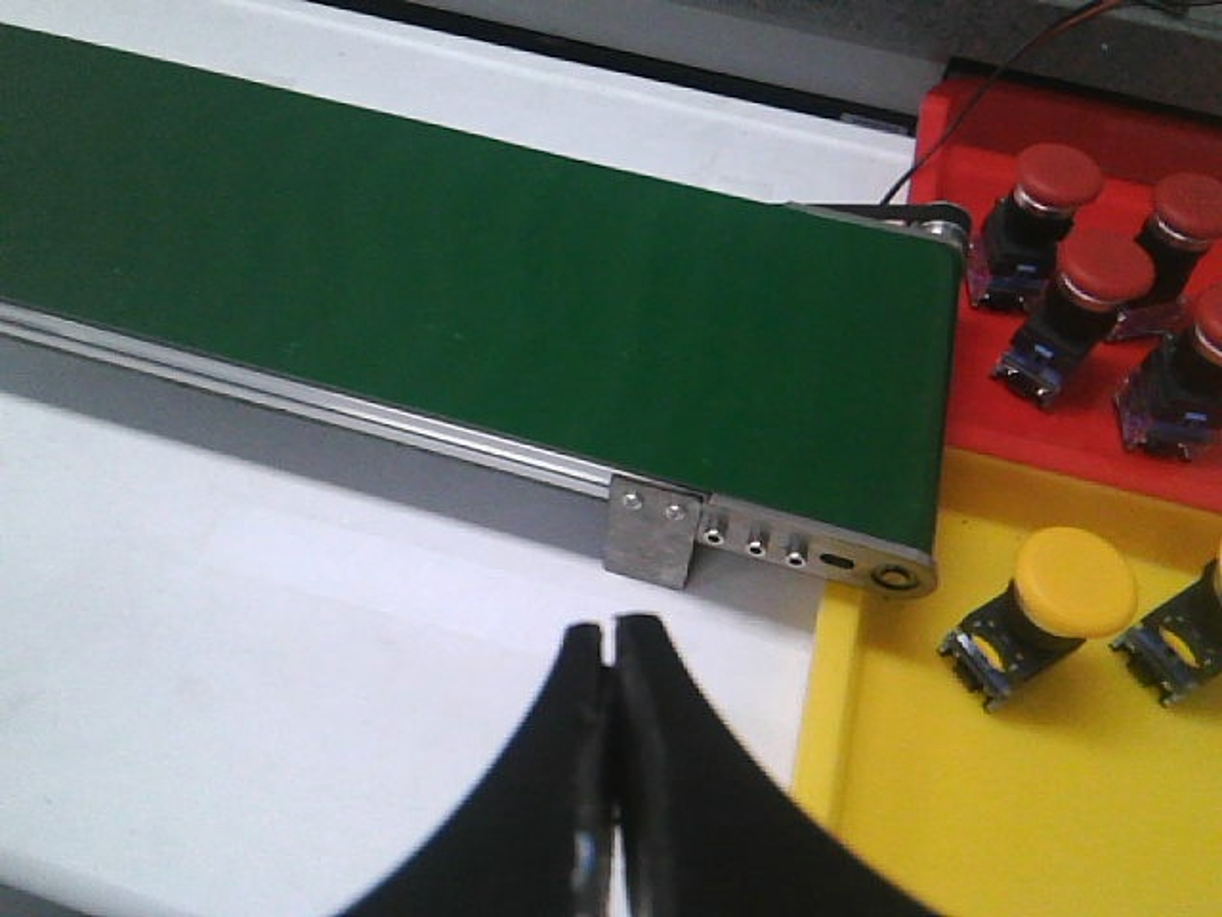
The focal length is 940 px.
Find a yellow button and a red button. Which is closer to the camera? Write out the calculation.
Yellow button: at (1075, 587), depth ≈ 29.7 cm
Red button: at (1058, 176), depth ≈ 41.0 cm
Comparison: 29.7 < 41.0
Closer to the camera: yellow button
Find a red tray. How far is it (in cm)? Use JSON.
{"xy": [1135, 144], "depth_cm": 50.9}
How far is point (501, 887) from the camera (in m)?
0.063
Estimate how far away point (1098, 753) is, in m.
0.345
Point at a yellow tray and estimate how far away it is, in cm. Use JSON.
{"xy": [1072, 801], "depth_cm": 33.5}
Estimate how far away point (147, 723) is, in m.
0.338
